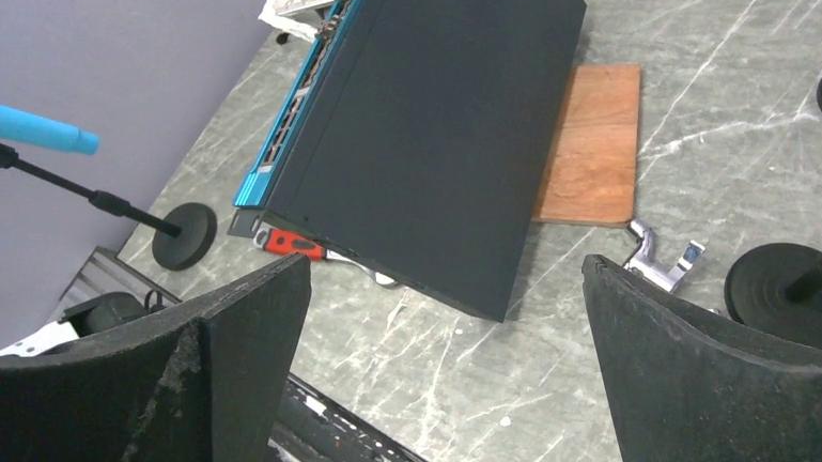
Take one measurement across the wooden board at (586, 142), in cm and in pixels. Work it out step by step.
True span ~ 9.7 cm
Edge pixels: (554, 140), (636, 146)
Span in pixels = sqrt((636 - 554)**2 + (146 - 140)**2) = 82 px
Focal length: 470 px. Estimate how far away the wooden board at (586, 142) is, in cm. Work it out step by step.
Depth = focal length * true span / span in pixels = 470 * 9.7 / 82 = 55.6 cm
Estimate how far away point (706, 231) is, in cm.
49.4
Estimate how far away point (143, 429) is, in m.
0.07
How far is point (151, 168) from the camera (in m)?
0.80
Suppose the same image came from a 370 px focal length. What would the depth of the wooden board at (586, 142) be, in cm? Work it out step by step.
Depth = focal length * true span / span in pixels = 370 * 9.7 / 82 = 43.8 cm
